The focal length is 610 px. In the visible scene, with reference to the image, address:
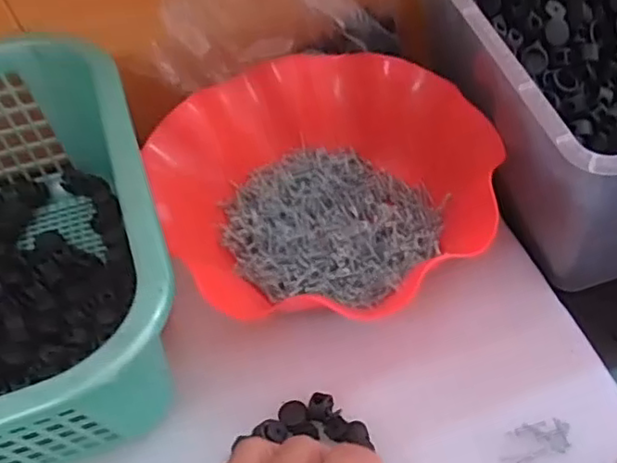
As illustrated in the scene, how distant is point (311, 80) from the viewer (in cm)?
48.2

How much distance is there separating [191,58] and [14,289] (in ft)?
0.63

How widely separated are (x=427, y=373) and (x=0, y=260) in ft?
0.95

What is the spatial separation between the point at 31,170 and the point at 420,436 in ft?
1.15

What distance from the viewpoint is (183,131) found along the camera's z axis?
0.47m

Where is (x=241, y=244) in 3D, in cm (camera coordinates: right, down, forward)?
(-4.0, 1.3, 43.7)

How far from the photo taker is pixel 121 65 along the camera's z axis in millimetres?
523

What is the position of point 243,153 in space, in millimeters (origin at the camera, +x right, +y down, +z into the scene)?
(-40, -51, 482)

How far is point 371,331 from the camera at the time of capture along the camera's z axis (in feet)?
1.24

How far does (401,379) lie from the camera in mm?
362

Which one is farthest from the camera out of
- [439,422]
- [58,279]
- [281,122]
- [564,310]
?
[281,122]

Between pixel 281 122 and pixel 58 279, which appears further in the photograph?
pixel 281 122

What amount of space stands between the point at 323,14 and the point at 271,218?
0.14 metres

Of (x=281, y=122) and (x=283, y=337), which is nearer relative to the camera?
(x=283, y=337)

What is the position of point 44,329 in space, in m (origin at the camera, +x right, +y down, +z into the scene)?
(-0.152, 0.064, 0.410)

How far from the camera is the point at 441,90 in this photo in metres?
0.44

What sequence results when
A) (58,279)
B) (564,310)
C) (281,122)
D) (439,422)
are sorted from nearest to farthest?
(439,422), (564,310), (58,279), (281,122)

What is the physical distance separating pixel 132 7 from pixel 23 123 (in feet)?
0.36

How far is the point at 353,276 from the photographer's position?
395mm

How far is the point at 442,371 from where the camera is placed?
1.175 ft

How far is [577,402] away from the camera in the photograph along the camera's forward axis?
12.85 inches

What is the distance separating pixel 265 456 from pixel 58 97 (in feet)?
1.03
